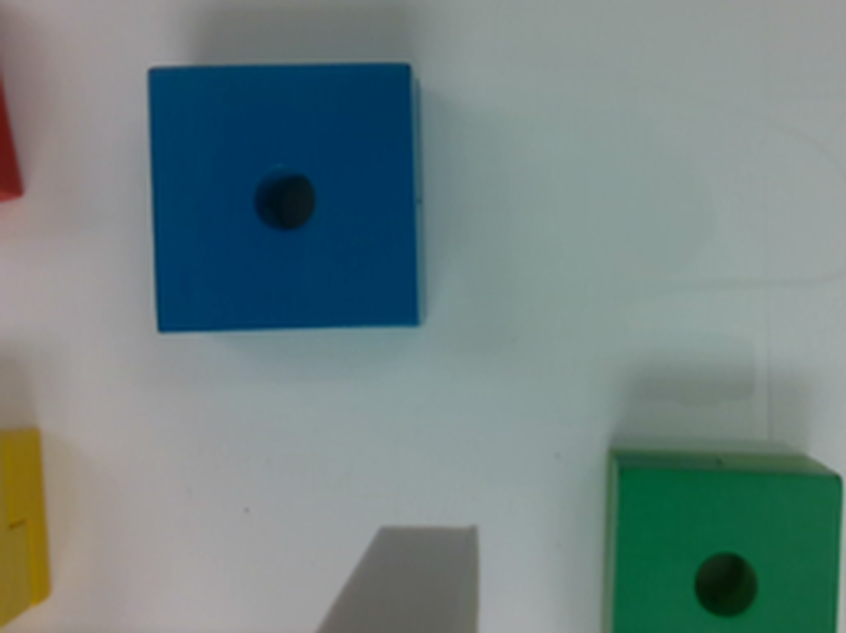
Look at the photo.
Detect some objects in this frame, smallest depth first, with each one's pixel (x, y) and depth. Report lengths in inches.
yellow block: [24, 569]; 11.1 in
blue cube: [286, 195]; 11.1 in
red block: [11, 182]; 11.3 in

